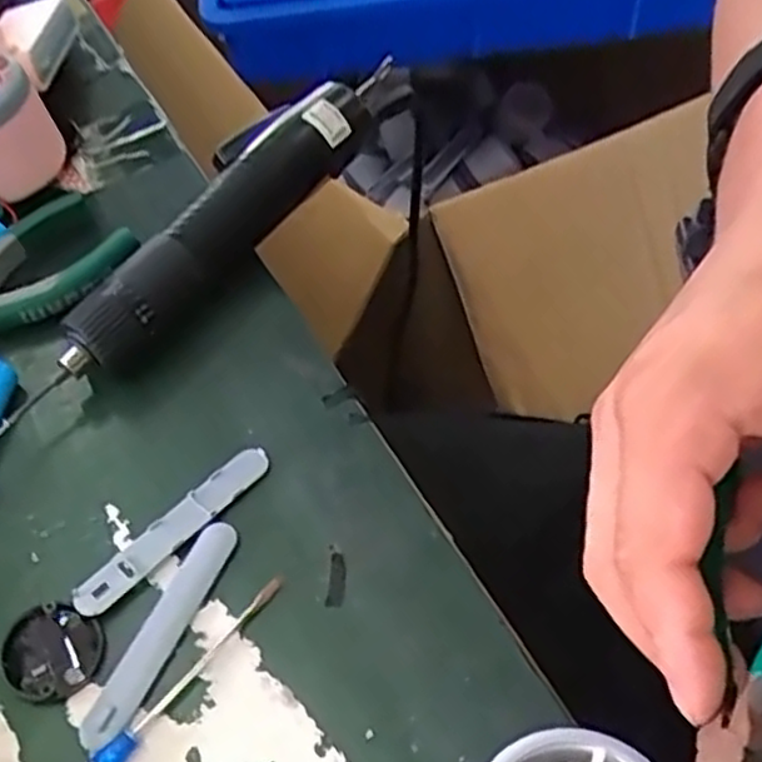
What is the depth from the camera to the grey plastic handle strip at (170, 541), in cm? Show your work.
Edges: (77, 612), (264, 451)
Physical span across the line of sight ≈ 9.9 cm
Span in pixels = √((264 − 77)² + (612 − 451)²) = 247 px
Focal length ≈ 850 px
Depth = focal length × physical span / span in pixels = 850 × 9.9 / 247 = 34.1 cm
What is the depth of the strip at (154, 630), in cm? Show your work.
Edges: (227, 523), (88, 752)
Physical span across the line of sight ≈ 10.0 cm
Span in pixels = √((227 − 88)² + (752 − 523)²) = 268 px
Depth = focal length × physical span / span in pixels = 850 × 10.0 / 268 = 31.7 cm
